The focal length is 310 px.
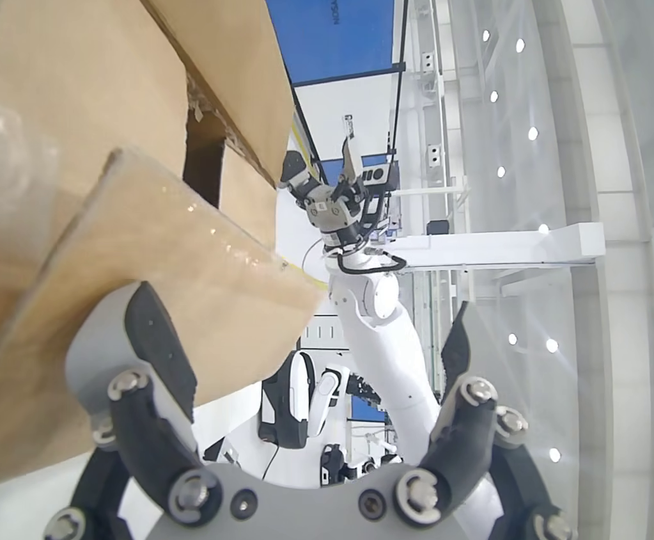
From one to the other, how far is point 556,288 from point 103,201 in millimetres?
5961

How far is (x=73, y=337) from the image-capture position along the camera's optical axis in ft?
0.283

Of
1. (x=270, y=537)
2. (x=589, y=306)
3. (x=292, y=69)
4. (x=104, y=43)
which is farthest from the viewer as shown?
(x=589, y=306)

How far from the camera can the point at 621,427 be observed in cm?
372.0

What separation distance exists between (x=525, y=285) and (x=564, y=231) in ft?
4.401

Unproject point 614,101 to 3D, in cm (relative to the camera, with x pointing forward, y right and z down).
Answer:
(411.9, 390.5, -230.6)

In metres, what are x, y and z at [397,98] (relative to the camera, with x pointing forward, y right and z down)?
(2.924, 0.646, -1.589)

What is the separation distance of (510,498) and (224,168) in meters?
0.286

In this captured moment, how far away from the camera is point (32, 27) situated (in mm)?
101

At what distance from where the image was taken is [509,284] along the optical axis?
5.789m

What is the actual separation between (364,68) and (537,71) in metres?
3.761

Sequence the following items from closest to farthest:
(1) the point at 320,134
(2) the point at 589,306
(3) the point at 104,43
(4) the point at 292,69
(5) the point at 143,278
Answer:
(5) the point at 143,278 < (3) the point at 104,43 < (4) the point at 292,69 < (1) the point at 320,134 < (2) the point at 589,306

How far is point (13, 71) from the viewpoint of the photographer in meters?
0.095

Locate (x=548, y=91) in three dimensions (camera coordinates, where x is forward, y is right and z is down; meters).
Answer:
(4.581, 3.246, -2.626)

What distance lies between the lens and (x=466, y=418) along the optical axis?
0.075 m

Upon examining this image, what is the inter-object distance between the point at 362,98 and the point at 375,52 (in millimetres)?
499

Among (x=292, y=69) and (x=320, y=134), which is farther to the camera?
(x=320, y=134)

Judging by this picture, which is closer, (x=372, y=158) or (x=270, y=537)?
(x=270, y=537)

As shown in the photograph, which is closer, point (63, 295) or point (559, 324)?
point (63, 295)

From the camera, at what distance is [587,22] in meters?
4.275

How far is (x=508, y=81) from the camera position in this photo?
205.14 inches

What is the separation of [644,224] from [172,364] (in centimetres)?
567.5

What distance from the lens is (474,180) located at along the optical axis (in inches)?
217.84
